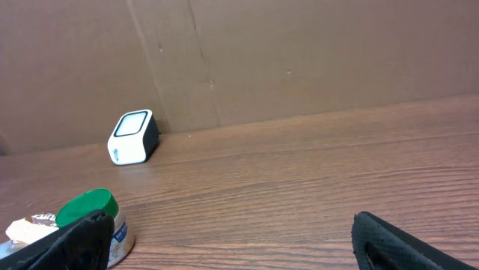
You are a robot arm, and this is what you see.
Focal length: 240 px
- Would the jar need a longer hook than the white barcode scanner to pull it in to the camera?
- No
- Sweeping your gaze down the frame from its upper edge, which would you notice first, the white barcode scanner or the jar?
- The white barcode scanner
- If the white barcode scanner were slid straight up to the top edge of the photo, would it still be in the right half?
- No
